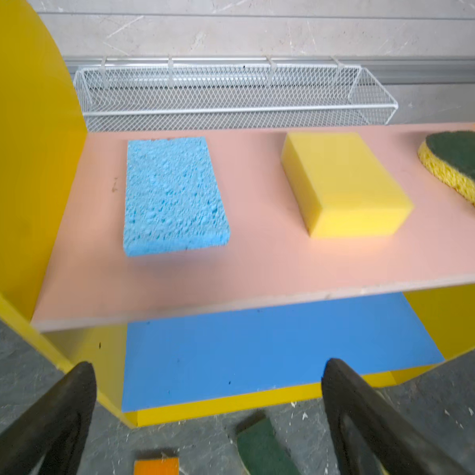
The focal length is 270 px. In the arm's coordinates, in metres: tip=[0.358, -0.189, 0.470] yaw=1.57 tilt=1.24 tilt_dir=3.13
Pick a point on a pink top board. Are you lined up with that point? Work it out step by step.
Pink top board: at (274, 266)
Spot straight below the gripper: (204, 412)
Error right in the picture ≈ 0.049 m
Error up in the picture ≈ 0.083 m
Picture right, in the arm's axes = (cos(yaw), sin(yaw)) = (cos(1.57), sin(1.57)) = (0.001, 1.000)
Picture up, in the arm's axes = (-sin(yaw), cos(yaw)) = (-1.000, 0.001)
Move = error right × picture right + error up × picture up = 0.049 × (0.001, 1.000) + 0.083 × (-1.000, 0.001) = (-0.083, 0.049) m
Goal = tip + move = (0.358, -0.189) + (-0.083, 0.049) = (0.275, -0.140) m
Length of the move = √((-0.083)² + 0.049²) = 0.096 m
Lined up (within 0.02 m)? 0.096 ≥ 0.02, so no
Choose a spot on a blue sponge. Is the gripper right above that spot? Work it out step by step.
Blue sponge: at (174, 205)
Spot straight below the gripper: (204, 412)
Error right in the picture ≈ -0.025 m
Error up in the picture ≈ 0.123 m
Picture right, in the arm's axes = (cos(yaw), sin(yaw)) = (cos(1.57), sin(1.57)) = (0.001, 1.000)
Picture up, in the arm's axes = (-sin(yaw), cos(yaw)) = (-1.000, 0.001)
Move = error right × picture right + error up × picture up = -0.025 × (0.001, 1.000) + 0.123 × (-1.000, 0.001) = (-0.123, -0.025) m
Goal = tip + move = (0.358, -0.189) + (-0.123, -0.025) = (0.235, -0.214) m
Length of the move = √((-0.123)² + (-0.025)²) = 0.126 m
Lined up (within 0.02 m)? 0.126 ≥ 0.02, so no
